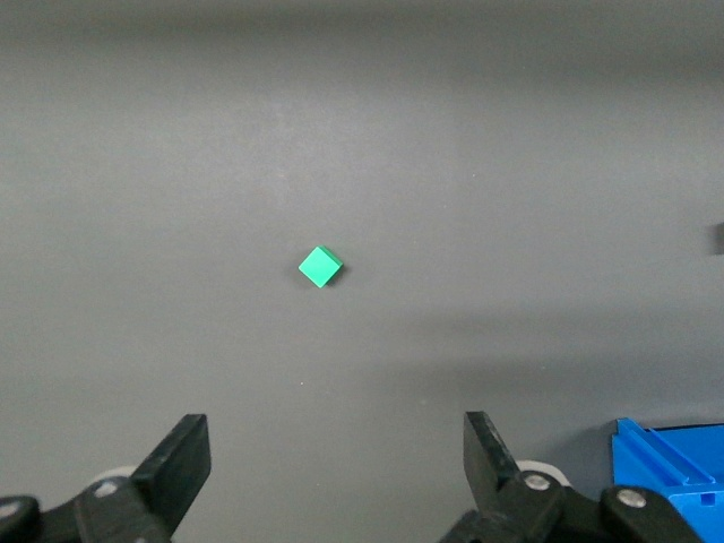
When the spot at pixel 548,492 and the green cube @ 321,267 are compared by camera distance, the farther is the green cube @ 321,267.
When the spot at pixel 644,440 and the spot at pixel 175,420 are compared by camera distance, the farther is the spot at pixel 175,420.
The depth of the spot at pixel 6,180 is fifty-six centimetres.
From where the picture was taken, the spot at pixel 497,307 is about fifty-five centimetres away.
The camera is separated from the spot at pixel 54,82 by fifty-four centimetres.
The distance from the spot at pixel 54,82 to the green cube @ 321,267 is forty-one centimetres.
